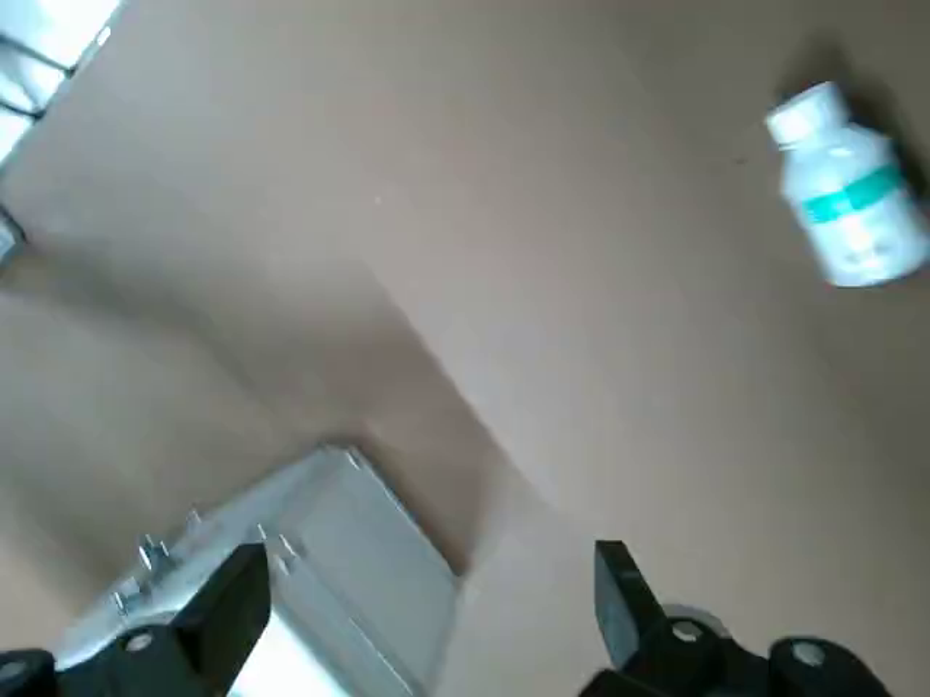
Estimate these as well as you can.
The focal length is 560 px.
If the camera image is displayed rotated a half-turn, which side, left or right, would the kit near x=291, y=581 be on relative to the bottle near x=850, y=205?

Right.

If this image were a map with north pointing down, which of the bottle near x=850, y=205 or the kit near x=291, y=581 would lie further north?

The kit.

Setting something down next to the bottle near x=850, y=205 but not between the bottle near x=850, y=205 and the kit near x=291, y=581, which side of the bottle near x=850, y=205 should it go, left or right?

Right.

